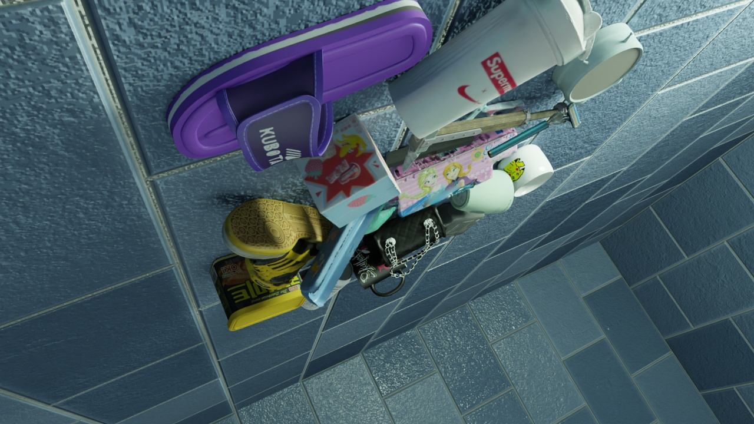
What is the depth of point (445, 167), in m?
0.83
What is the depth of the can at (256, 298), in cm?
87.0
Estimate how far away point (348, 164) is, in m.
0.62
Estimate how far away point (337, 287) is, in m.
1.06
